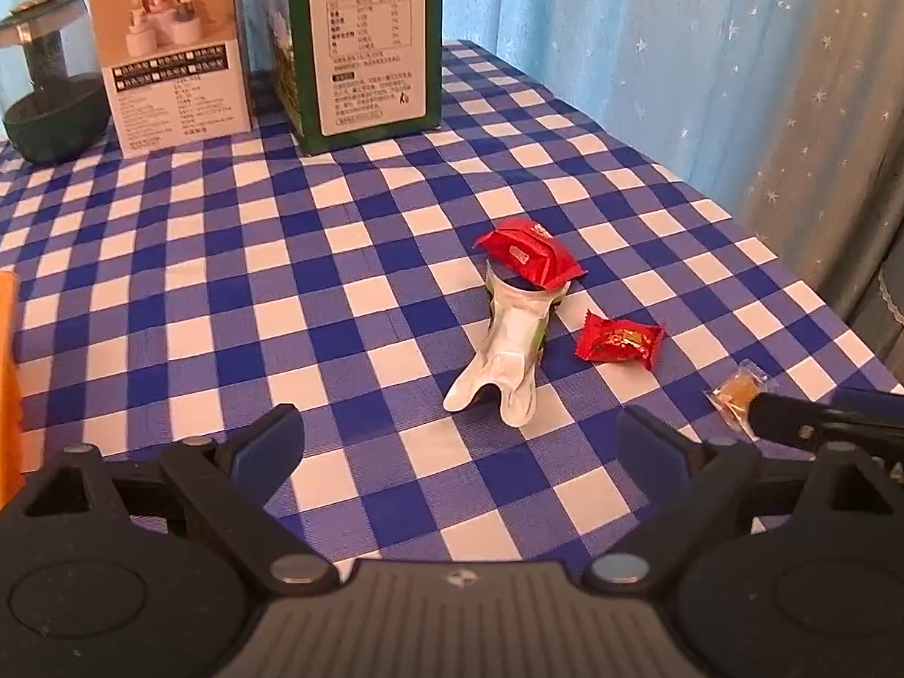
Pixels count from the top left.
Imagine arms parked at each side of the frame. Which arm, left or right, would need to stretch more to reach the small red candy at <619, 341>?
left
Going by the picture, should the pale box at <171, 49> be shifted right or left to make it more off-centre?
left
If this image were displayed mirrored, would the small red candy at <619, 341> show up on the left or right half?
left
